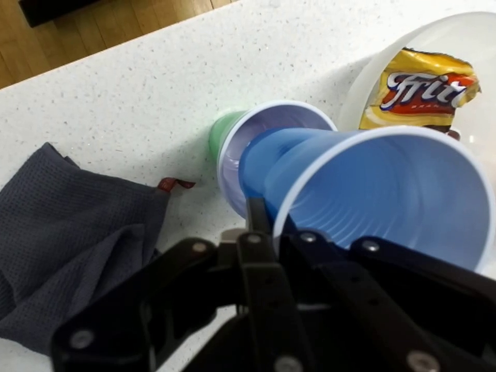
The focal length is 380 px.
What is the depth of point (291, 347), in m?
0.073
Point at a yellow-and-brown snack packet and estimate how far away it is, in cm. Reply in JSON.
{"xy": [428, 84], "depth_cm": 33.7}
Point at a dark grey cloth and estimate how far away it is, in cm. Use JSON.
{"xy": [72, 220], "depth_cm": 36.2}
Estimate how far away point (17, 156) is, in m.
0.356
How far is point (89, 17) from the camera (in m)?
1.165
